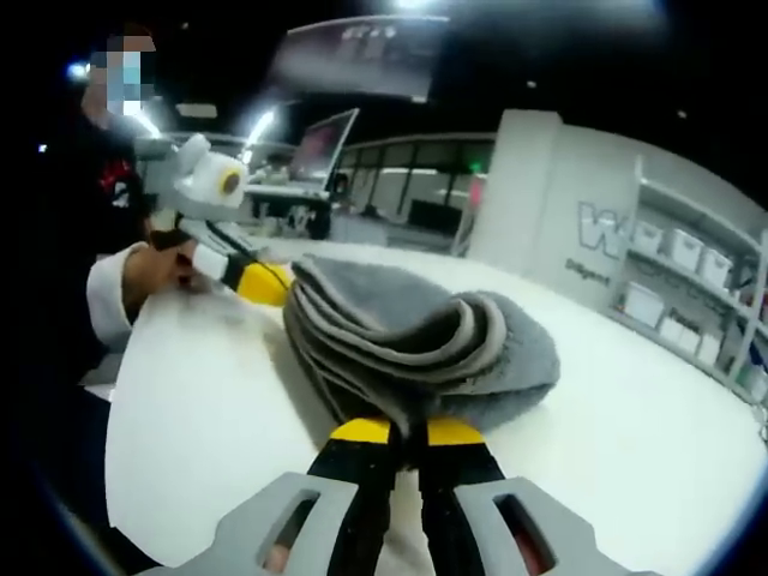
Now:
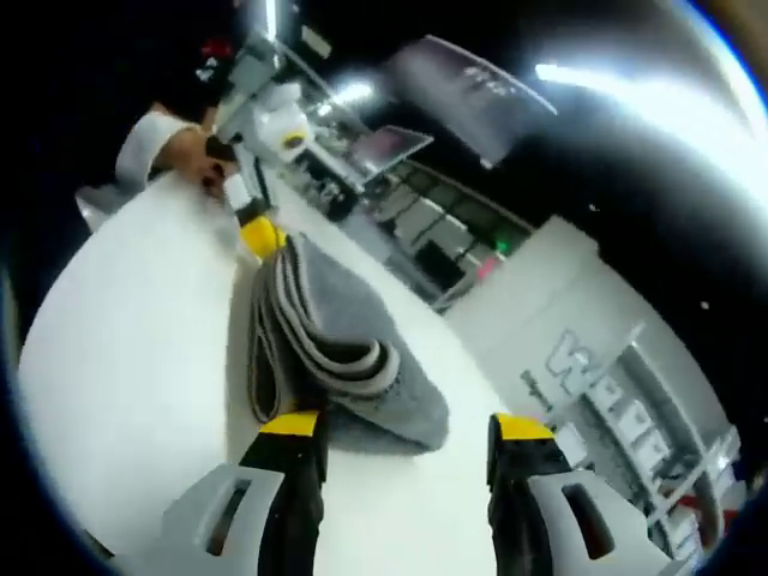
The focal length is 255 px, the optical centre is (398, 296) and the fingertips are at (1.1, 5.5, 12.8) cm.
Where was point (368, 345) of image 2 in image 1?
[456, 311]
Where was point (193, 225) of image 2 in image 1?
[197, 325]
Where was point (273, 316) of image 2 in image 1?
[327, 350]
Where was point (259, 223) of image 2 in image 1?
[250, 273]
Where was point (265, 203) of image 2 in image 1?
[243, 254]
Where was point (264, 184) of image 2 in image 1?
[231, 239]
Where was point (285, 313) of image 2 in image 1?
[337, 338]
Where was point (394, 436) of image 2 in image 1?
[516, 393]
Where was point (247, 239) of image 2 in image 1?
[250, 296]
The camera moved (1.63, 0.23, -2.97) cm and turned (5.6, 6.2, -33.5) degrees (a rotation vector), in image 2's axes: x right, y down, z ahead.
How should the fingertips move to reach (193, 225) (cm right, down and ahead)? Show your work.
Same point in image 1: (197, 325)
Lens distortion: too large to triangulate
Depth by eye ≈ 18.7 cm
Right of the camera ≈ -20.7 cm
Down from the camera ≈ -7.3 cm
From the fingertips = (right, down, depth) − fingertips = (-20.7, -7.3, 18.7) − (1.1, 5.5, 12.8) = (-21.8, -12.8, 5.9) cm
Would the fingertips close on that exact spot? no
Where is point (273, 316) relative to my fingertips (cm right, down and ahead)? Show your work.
Same point in image 1: (327, 350)
Lens distortion: too large to triangulate
Depth by eye ≈ 16.6 cm
Right of the camera ≈ -9.0 cm
Down from the camera ≈ 1.4 cm
From the fingertips = (right, down, depth) − fingertips = (-9.0, 1.4, 16.6) − (1.1, 5.5, 12.8) = (-10.1, -4.1, 3.8) cm
Would the fingertips close on that exact spot? no
